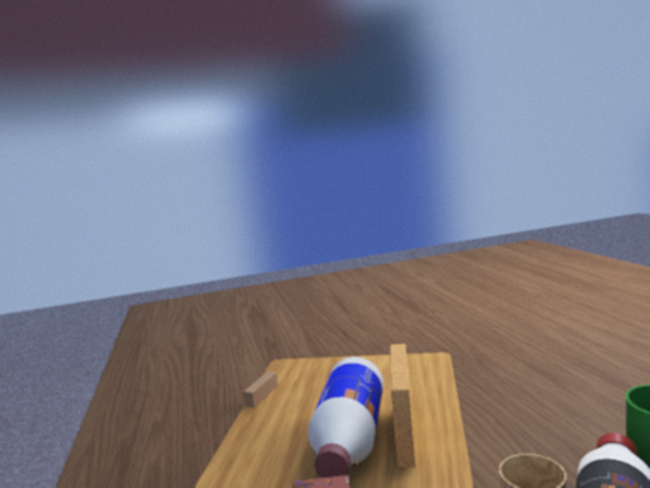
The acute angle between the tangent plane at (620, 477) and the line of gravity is 82 degrees.
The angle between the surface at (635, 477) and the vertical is 60 degrees.
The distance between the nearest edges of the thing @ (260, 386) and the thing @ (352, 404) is 9.5cm.
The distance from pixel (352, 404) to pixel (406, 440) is 5.9cm.
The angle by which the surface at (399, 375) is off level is 0 degrees.
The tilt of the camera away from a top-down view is 79 degrees.
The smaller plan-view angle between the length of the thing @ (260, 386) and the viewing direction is 25 degrees.
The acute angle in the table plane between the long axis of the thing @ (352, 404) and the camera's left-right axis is 79 degrees.
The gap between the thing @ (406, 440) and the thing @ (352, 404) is 1.2cm.
